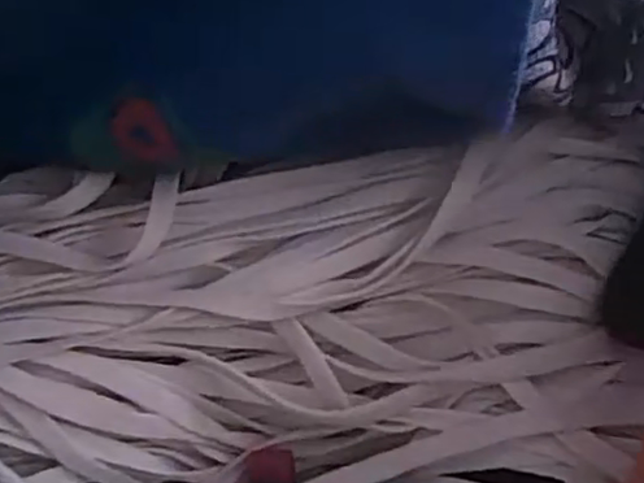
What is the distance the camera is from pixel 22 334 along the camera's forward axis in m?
0.262

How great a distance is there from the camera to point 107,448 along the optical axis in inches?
10.42

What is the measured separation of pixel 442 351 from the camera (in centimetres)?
27.9

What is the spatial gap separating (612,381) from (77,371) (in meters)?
0.182

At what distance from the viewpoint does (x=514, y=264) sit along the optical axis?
277mm

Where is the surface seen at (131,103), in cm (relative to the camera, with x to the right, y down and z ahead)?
(-6.2, -4.5, 25.5)

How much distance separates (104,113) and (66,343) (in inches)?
3.11

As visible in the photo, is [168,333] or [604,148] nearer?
[168,333]

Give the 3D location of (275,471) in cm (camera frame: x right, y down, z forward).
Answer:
(-1.6, 8.2, 27.7)

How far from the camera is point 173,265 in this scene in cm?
28.0

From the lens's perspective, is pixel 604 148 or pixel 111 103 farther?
pixel 604 148

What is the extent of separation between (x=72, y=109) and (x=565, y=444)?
203 millimetres

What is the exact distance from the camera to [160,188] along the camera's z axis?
0.275 meters

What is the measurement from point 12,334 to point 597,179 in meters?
0.219

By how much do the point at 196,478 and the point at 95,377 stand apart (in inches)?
2.00

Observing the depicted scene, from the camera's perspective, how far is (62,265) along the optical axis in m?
0.273

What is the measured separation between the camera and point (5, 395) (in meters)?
0.255

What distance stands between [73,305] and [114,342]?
0.75 inches

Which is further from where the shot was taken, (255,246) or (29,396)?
(255,246)

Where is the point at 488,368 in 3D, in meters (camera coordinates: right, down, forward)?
(0.058, 0.044, 0.268)

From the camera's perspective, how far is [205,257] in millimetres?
282
